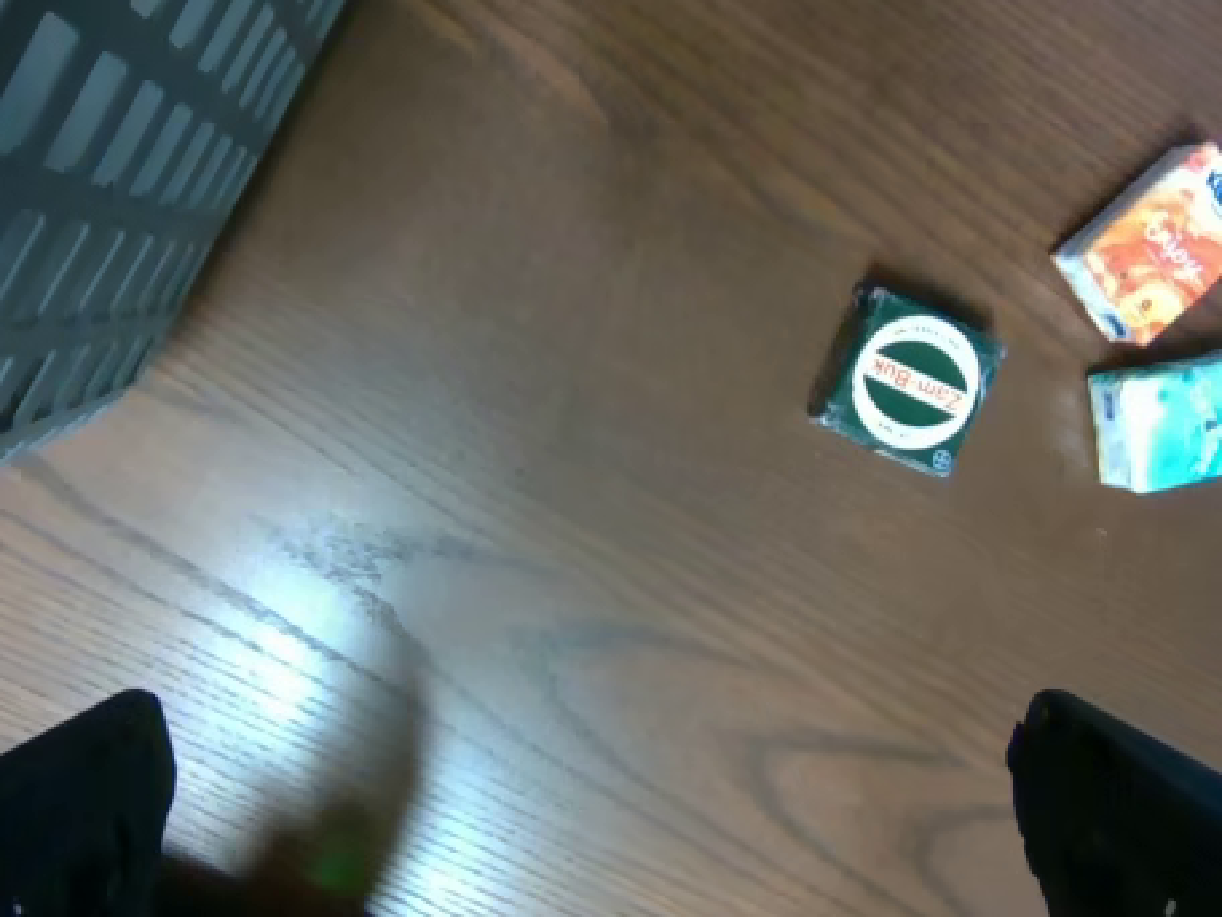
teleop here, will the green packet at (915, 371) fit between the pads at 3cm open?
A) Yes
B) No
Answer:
B
